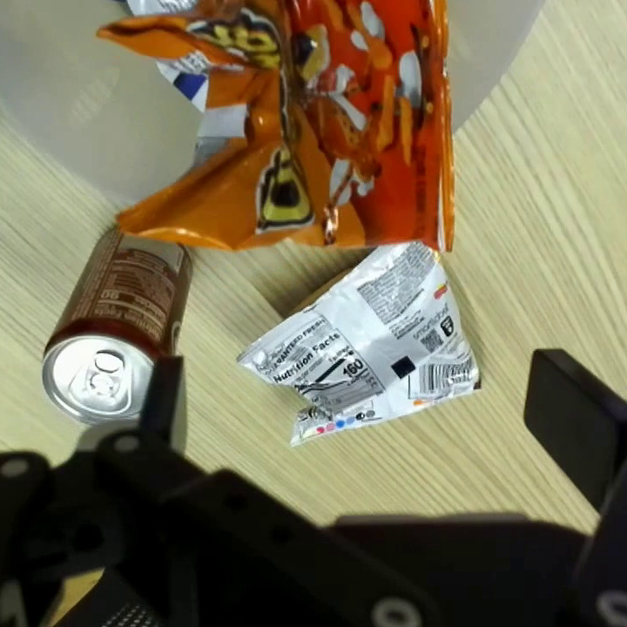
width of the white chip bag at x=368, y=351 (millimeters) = 114
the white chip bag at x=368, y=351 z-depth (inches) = 14.0
